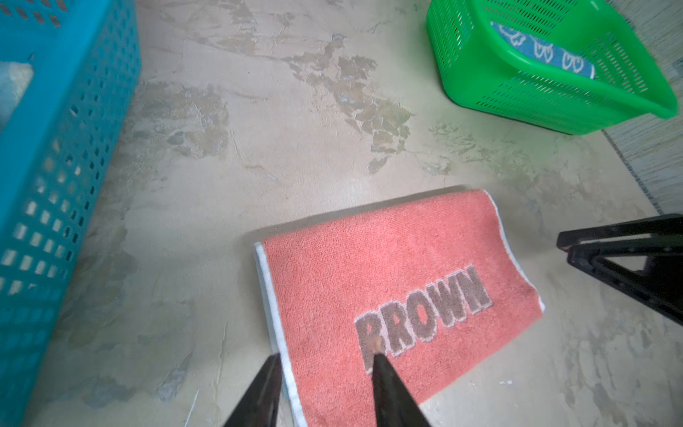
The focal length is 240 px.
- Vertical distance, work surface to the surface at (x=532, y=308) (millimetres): 17
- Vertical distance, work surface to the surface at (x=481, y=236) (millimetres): 15
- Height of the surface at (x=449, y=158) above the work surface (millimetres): 0
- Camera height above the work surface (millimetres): 210
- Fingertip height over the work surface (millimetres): 107
